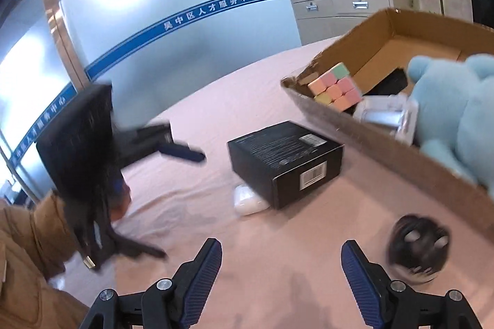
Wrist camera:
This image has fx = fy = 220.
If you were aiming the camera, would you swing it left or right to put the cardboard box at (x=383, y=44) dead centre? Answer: Right.
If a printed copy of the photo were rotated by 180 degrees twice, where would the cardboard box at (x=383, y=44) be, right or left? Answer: Right.
